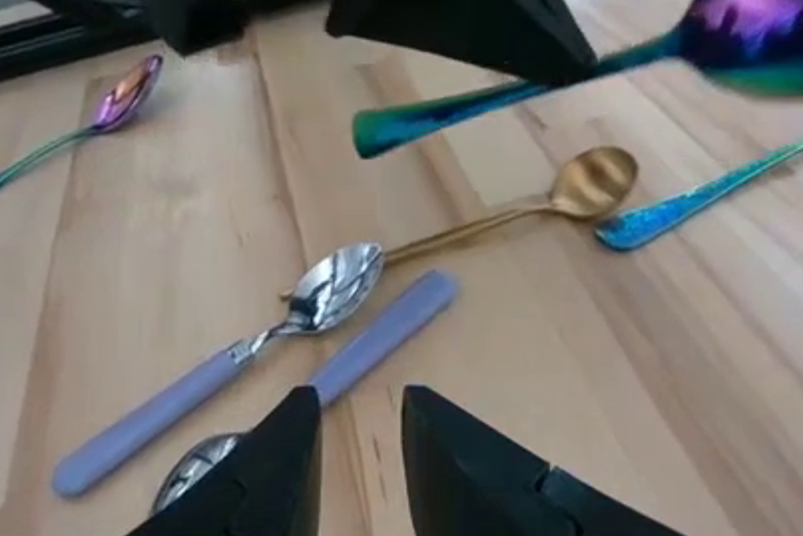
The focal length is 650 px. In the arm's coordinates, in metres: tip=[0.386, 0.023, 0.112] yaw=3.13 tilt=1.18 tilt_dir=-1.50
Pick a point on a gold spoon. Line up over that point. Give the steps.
Gold spoon: pixel (550, 200)
Spot straight below the gripper: below the image
Gap right in the image ≈ 0.088 m
Gap up in the image ≈ 0.200 m
Image right, in the arm's axes = (cos(yaw), sin(yaw)) = (cos(3.13), sin(3.13)) = (-1.000, 0.012)
Image up, in the arm's axes = (-sin(yaw), cos(yaw)) = (-0.012, -1.000)
Move = gap right * image right + gap up * image up = 0.088 * (-1.000, 0.012) + 0.200 * (-0.012, -1.000) = (-0.090, -0.199) m
Target = tip + move = (0.386, 0.023) + (-0.090, -0.199) = (0.296, -0.176) m
Length of the move = sqrt((-0.090)^2 + (-0.199)^2) = 0.218 m
Lined up before the move (within 0.02 m)? 0.218 >= 0.02, so no
